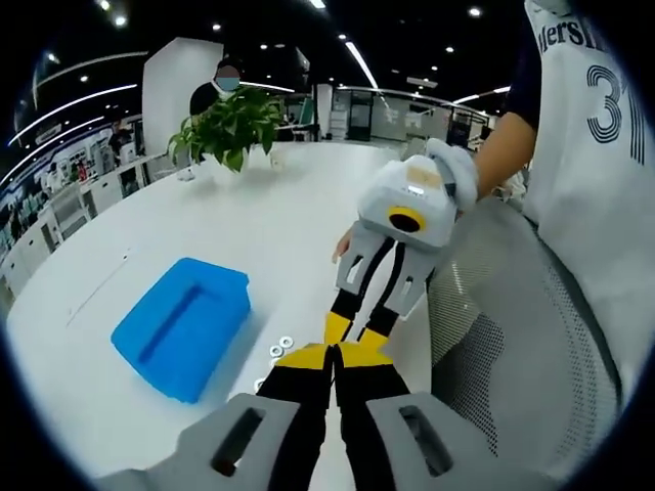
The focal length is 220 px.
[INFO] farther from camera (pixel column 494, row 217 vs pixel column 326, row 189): Pixel column 326, row 189
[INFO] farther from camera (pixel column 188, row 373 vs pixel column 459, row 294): Pixel column 459, row 294
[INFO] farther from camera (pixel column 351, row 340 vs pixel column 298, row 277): Pixel column 298, row 277
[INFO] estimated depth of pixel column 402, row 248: 18.4 cm
